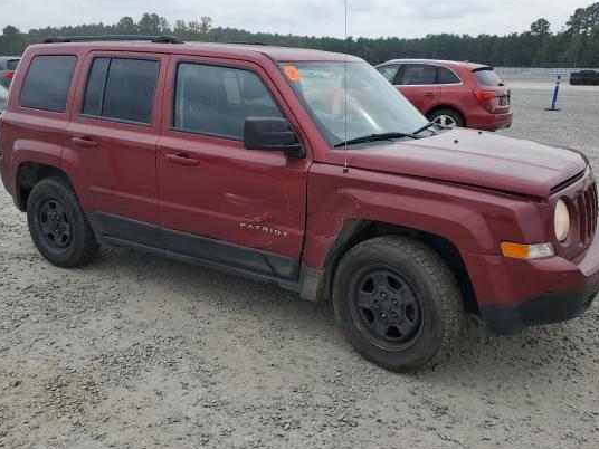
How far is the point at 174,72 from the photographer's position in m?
3.85

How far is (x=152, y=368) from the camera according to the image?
3.31 m

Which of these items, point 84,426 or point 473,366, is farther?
point 473,366

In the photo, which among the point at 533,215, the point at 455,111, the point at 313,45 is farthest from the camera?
the point at 455,111

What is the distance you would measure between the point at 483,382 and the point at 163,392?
1839 millimetres

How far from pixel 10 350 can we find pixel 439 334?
266 cm

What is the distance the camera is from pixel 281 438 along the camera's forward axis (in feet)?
8.90

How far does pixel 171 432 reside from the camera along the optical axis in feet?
9.00

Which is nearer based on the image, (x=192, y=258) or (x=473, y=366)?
(x=473, y=366)

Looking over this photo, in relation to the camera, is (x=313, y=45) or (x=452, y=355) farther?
(x=313, y=45)

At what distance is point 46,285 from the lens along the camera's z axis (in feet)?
14.6

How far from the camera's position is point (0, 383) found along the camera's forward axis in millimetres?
3123

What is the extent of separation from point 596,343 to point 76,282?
3.94m

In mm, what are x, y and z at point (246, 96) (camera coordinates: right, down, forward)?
(-352, -850, 3598)

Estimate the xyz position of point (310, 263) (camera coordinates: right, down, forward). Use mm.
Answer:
(66, 240, 3403)

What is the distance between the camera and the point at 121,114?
4.12 metres

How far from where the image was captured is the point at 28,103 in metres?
4.70

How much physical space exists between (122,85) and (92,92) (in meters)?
0.33

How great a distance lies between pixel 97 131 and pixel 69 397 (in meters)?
2.06

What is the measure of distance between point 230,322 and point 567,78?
194 ft

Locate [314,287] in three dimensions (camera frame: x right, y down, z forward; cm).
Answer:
(9, 39, 342)

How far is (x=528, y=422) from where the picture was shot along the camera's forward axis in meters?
2.85

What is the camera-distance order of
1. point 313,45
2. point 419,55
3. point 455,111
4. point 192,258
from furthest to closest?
point 419,55 → point 455,111 → point 313,45 → point 192,258
